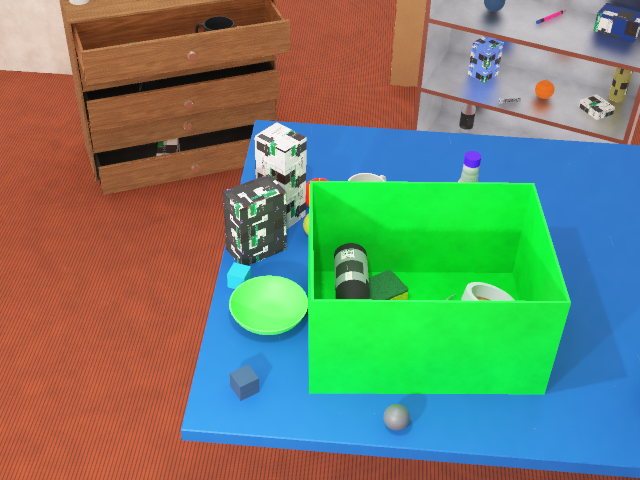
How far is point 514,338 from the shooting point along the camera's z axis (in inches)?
57.65

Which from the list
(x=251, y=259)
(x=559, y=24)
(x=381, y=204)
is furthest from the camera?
(x=559, y=24)

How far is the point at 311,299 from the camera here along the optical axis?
55.33 inches

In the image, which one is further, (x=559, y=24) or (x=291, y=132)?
(x=559, y=24)

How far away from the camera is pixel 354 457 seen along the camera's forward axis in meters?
2.27

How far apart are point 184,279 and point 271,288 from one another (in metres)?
1.07

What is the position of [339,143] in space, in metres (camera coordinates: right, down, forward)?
(0.044, -0.220, 2.092)

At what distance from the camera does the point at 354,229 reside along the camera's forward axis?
1.70 m

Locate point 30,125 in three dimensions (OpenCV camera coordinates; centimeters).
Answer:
(-104.2, -41.2, 330.7)

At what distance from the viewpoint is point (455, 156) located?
6.773 ft

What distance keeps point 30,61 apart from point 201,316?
150.9cm

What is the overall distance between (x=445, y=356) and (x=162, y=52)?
1524 millimetres

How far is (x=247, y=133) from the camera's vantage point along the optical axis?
328.5cm

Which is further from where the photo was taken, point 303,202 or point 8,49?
point 8,49

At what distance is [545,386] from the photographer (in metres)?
1.54

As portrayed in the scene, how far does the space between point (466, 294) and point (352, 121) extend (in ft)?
6.12

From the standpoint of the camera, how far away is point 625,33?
2.80 metres

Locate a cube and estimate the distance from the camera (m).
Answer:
(238, 275), 1.709 m
